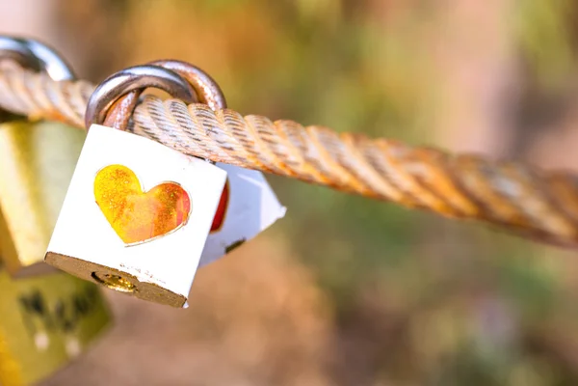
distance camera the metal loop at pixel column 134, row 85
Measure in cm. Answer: 20.2 cm.
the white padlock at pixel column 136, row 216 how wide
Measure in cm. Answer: 3.8 cm.
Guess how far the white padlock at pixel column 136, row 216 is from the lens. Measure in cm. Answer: 19.8 cm.
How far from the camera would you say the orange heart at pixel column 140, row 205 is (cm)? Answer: 19.9 cm.
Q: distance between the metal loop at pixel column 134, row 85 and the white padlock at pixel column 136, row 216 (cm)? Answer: 3.4 cm.
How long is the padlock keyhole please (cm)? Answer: 1.2 cm.
